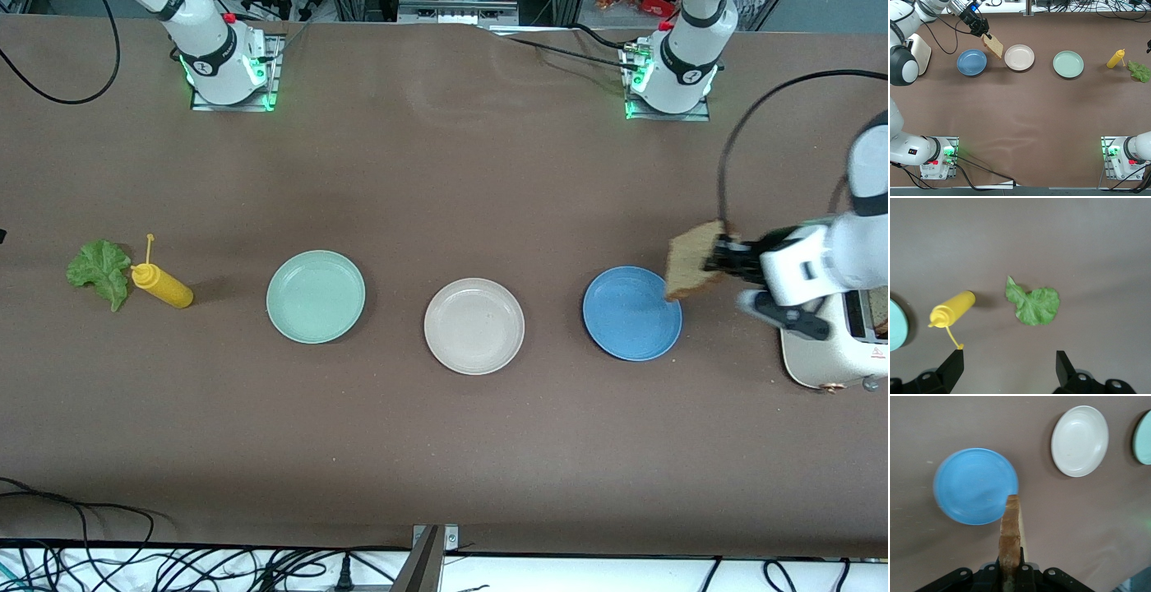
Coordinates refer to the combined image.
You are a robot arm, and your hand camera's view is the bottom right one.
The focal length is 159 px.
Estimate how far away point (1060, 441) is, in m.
0.460
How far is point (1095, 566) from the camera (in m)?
0.716
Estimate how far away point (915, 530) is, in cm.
39.5
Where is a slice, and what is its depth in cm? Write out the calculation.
Position in the image: (1010, 531)
Edge pixels: (998, 542), (1020, 543)
Span in the image = √((1020 − 998)² + (543 − 542)²) = 22 px
True span ≈ 1.7 cm
Depth = focal length × true span ÷ span in the image = 159 × 1.7 ÷ 22 = 12.3 cm
